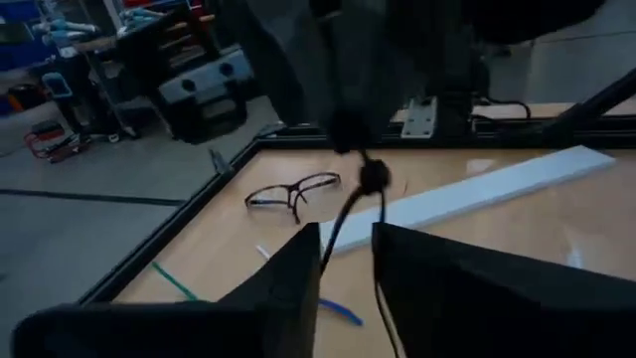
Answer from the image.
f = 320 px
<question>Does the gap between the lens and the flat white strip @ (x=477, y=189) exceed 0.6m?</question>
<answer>no</answer>
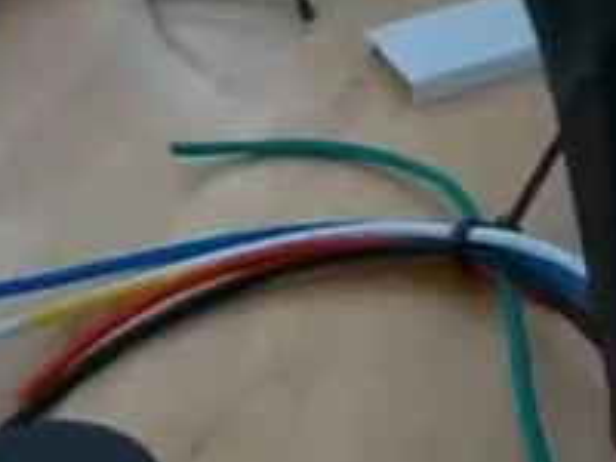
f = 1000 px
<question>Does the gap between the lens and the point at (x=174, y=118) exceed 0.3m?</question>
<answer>yes</answer>
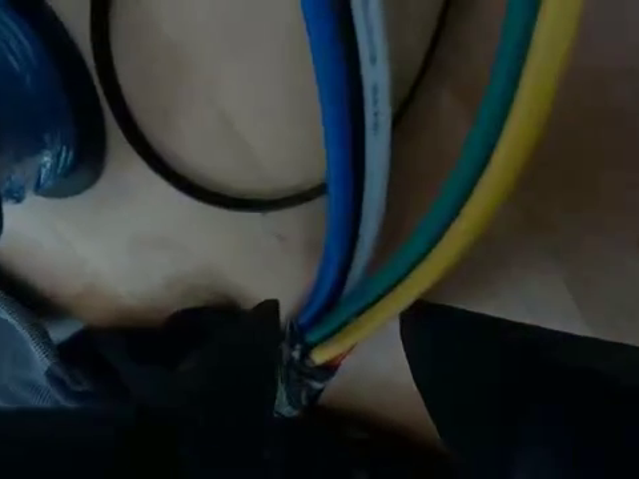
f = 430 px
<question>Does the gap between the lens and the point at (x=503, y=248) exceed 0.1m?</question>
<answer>no</answer>
